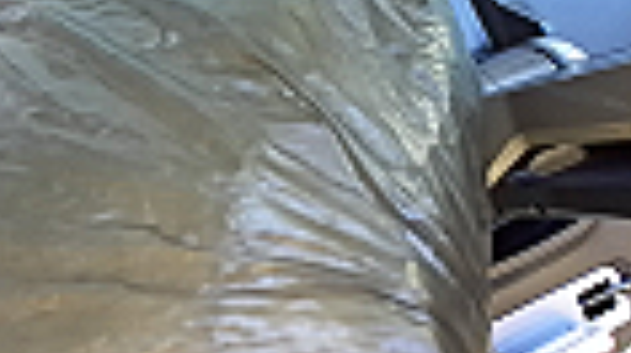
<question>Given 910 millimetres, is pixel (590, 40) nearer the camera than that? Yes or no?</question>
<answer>Yes.</answer>
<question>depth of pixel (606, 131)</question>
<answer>About 203 millimetres.</answer>
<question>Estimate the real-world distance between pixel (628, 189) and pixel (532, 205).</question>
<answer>About 61 millimetres.</answer>
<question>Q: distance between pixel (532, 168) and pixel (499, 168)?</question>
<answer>About 20 millimetres.</answer>
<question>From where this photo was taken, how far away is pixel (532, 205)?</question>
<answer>About 271 millimetres.</answer>
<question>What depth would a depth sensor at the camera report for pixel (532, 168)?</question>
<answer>About 276 millimetres.</answer>
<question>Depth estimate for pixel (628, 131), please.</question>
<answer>About 194 millimetres.</answer>
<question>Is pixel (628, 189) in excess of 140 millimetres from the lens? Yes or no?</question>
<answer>Yes.</answer>
